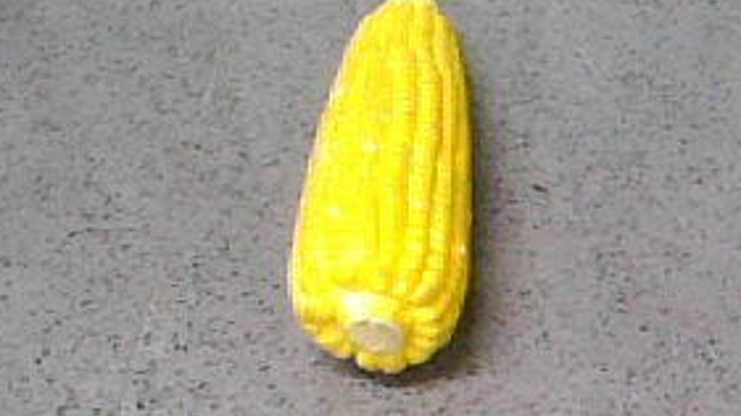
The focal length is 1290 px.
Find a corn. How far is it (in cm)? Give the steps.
Position in the image: (378, 277)
Edge pixels: (311, 165), (469, 192)
Size in the image = sqrt((469 - 311)^2 + (192 - 165)^2) = 160 px
True size: about 4.8 cm
Depth = focal length * true size / size in the image = 1290 * 4.8 / 160 = 38.7 cm
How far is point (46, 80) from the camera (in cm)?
49.0
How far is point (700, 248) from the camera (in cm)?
42.5
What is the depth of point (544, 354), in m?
0.393
